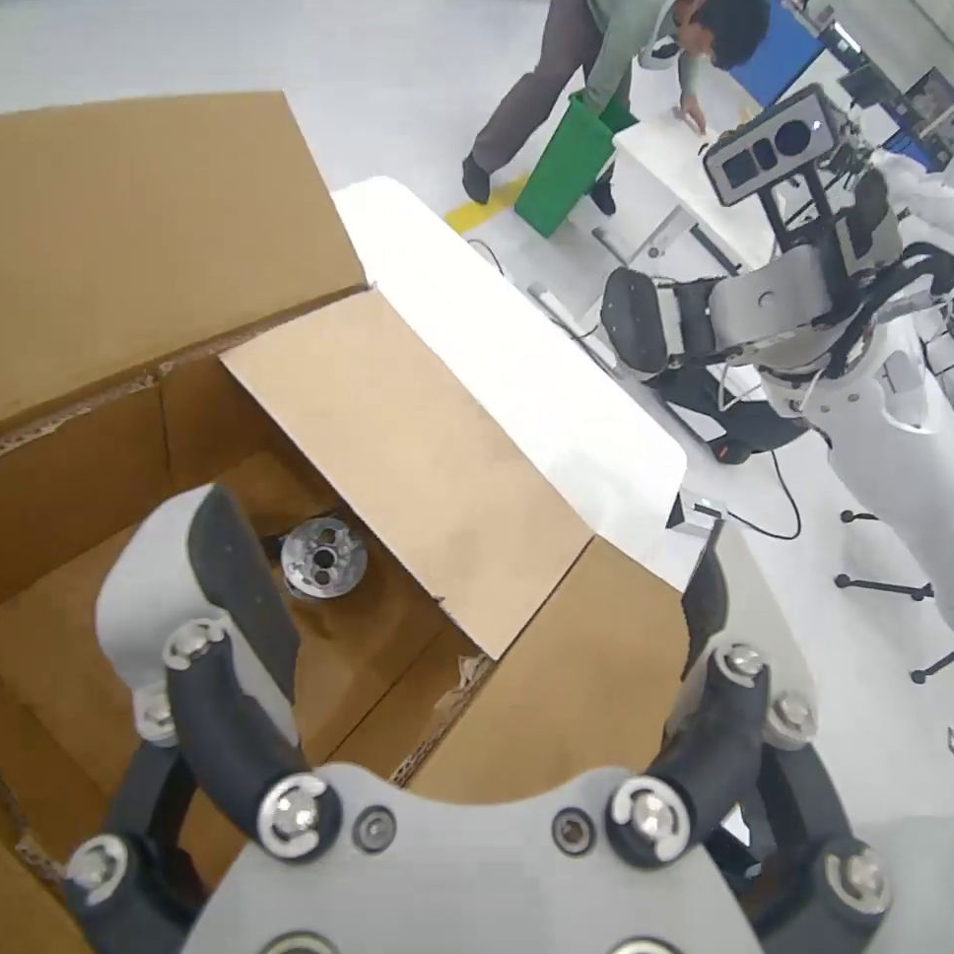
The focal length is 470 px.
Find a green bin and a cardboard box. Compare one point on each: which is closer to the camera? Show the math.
Green bin: at (581, 146), depth ≈ 163.4 cm
Cardboard box: at (91, 312), depth ≈ 21.0 cm
Compare the depths: 21.0 < 163.4
Closer: cardboard box
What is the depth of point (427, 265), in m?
0.598
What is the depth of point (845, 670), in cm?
170.0
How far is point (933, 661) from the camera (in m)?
1.975
